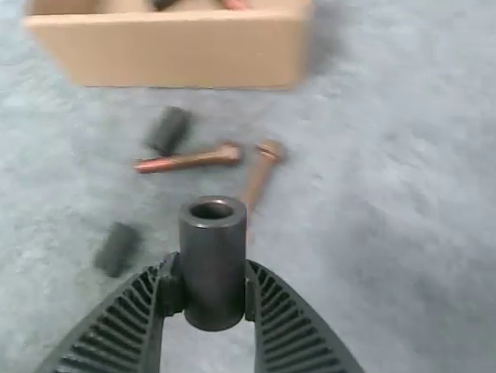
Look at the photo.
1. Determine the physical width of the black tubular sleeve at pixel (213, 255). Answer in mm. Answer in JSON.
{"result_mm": 20}
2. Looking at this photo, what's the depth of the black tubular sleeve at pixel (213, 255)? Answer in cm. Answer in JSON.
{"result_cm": 11.4}
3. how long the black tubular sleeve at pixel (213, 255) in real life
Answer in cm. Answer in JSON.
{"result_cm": 4.2}
